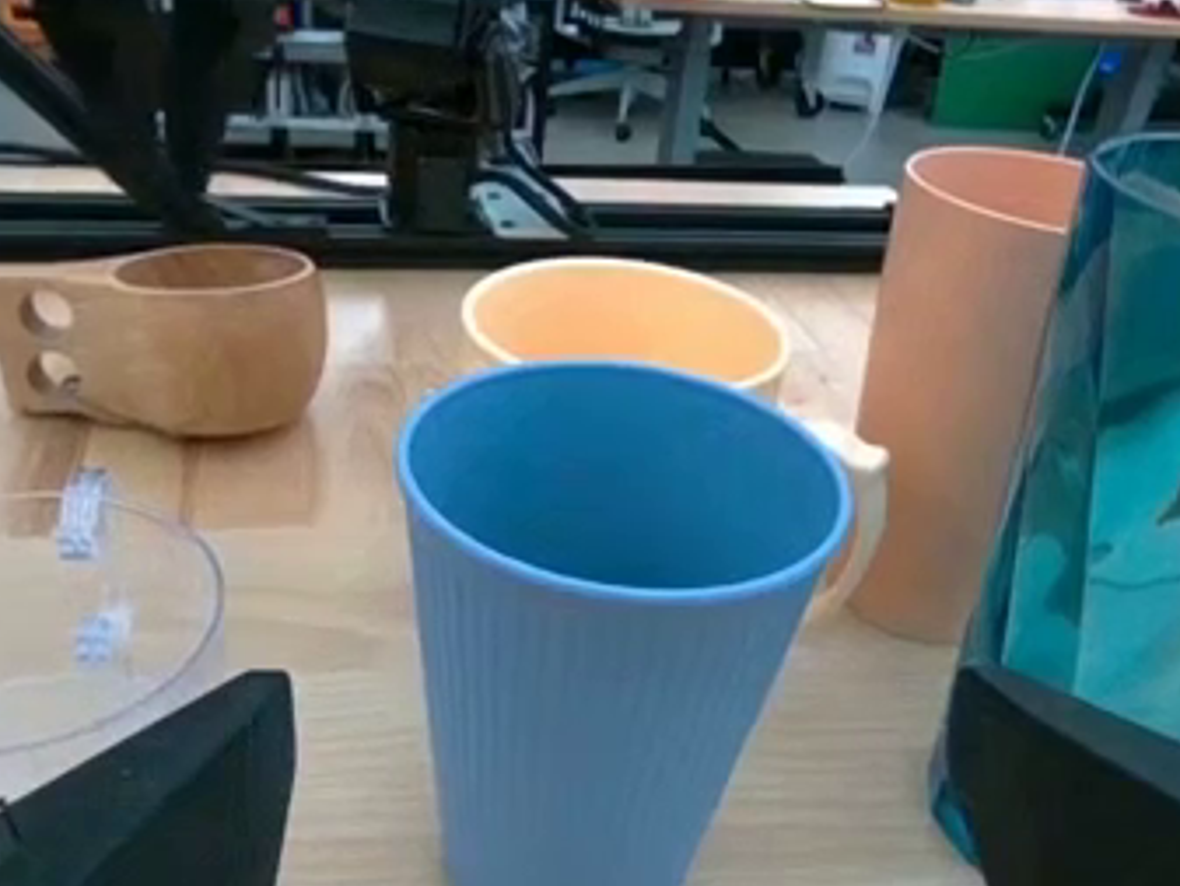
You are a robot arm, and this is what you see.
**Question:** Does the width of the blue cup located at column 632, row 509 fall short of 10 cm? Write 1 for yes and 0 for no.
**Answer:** 1

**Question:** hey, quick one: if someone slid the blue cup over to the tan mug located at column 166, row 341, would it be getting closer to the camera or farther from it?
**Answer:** farther

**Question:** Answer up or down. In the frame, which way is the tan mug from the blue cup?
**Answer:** up

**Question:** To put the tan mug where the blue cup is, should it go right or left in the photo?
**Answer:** right

